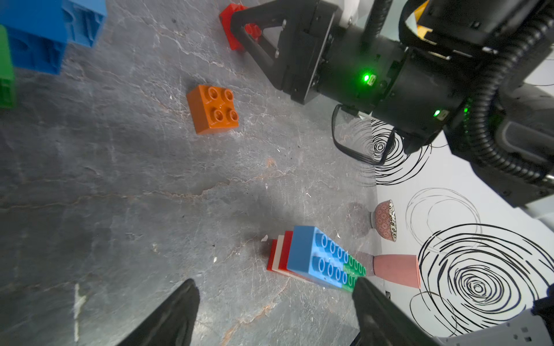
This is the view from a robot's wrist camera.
Would turning the camera right swing it away from or toward the blue brick near <83, 12>?
[A] away from
[B] toward
[A] away from
If someone wrongly assumed the studded orange brick near <214, 114> and the blue brick near <83, 12> were equally far from the camera, would they underestimate or overestimate how big the studded orange brick near <214, 114> is compared with the blue brick near <83, 12>?
[A] underestimate
[B] overestimate
[A] underestimate
If you scanned the image starting at its right edge, which would you reach last, the studded orange brick near <214, 114> or the blue brick near <83, 12>?
[A] the studded orange brick
[B] the blue brick
[B] the blue brick
If the robot's leftward approach in the camera view was meant to end in line with the studded orange brick near <214, 114>, which error did it make, overshot or stopped short?
[A] stopped short
[B] overshot
[A] stopped short
